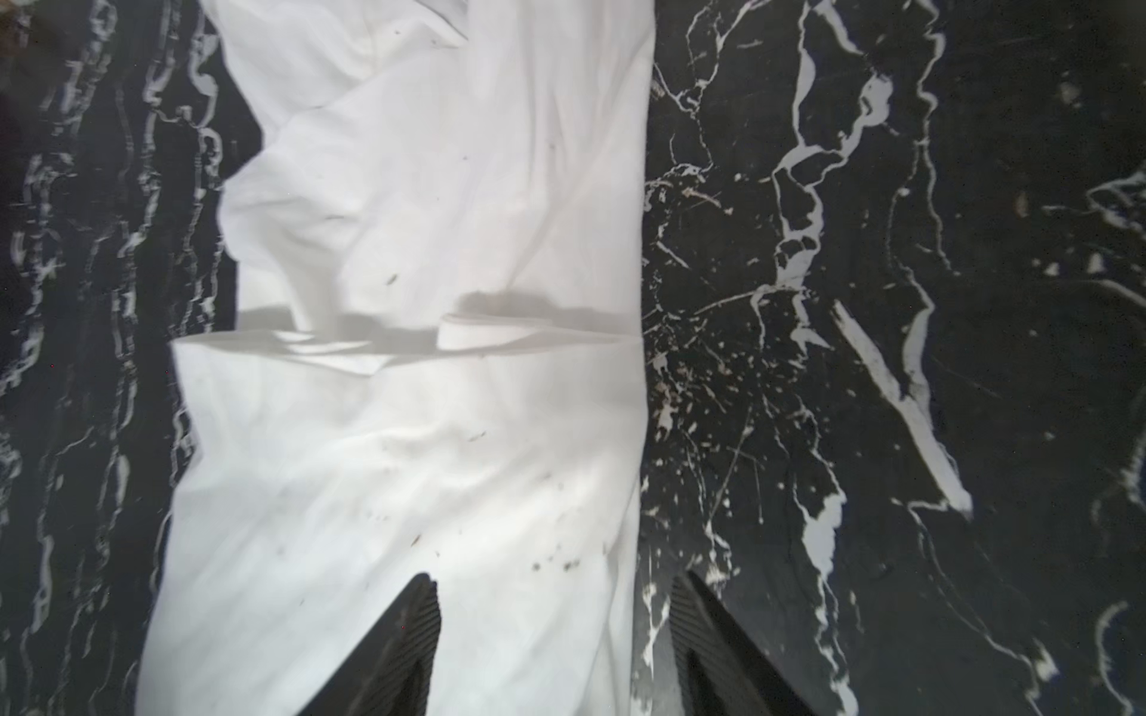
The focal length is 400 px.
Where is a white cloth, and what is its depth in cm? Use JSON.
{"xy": [415, 404], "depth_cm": 16.6}
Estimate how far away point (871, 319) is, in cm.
15.2
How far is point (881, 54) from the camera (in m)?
0.161
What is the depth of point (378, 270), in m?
0.194
